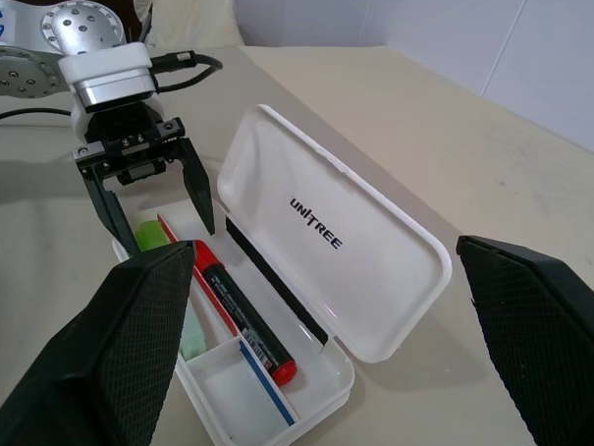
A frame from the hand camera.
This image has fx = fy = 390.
### how about the lid at (326, 228), is it farther than 47 cm from the camera
No

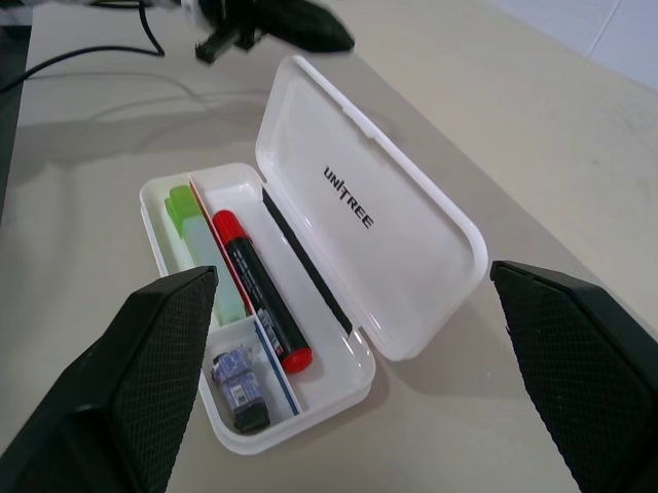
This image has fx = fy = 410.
### how about the spot at (453, 139), is it farther than 65 cm from the camera
No

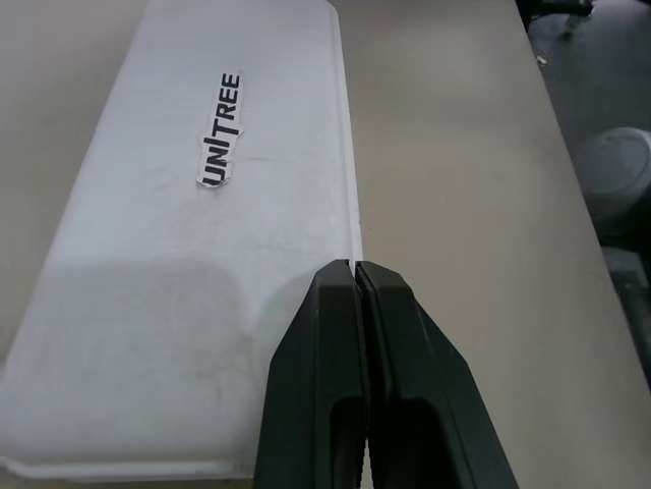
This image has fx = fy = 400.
### how about the logo at (220, 129), is it farther than 7 cm from the camera
Yes

